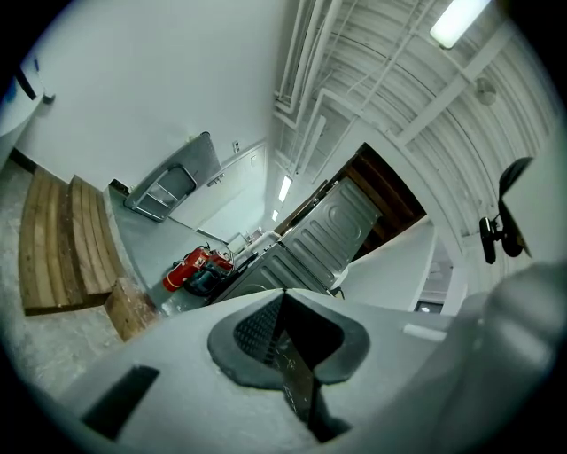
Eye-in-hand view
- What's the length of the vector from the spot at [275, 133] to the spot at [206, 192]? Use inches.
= 65
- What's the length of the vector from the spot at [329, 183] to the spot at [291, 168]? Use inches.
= 44
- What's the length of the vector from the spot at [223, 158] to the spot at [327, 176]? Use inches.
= 67
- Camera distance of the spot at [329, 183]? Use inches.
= 74
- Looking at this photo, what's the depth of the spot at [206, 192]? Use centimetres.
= 209
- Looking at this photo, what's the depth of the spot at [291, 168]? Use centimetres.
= 269
